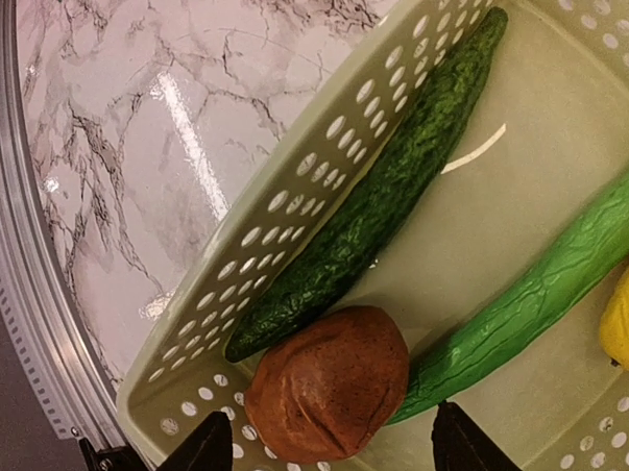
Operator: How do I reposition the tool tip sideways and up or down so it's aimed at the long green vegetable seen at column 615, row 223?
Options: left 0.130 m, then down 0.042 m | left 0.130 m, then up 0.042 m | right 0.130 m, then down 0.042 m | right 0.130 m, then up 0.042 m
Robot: right 0.130 m, then up 0.042 m
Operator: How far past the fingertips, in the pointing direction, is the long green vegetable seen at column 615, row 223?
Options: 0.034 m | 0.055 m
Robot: 0.055 m
